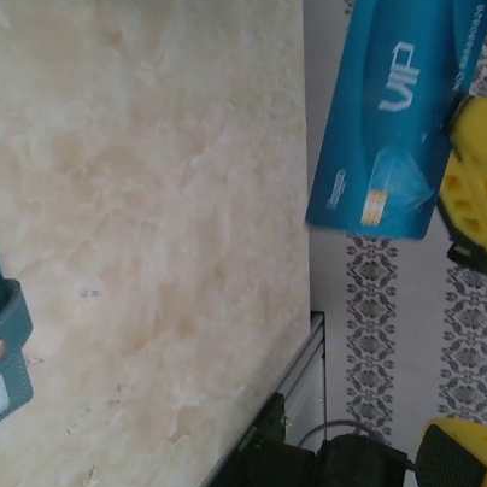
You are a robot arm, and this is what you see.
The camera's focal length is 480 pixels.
Is the blue VIP credit card @ (x=418, y=23) at a distance of less than 10 inches from the tips of the gripper fingers? Write 1 for yes and 0 for no. 1
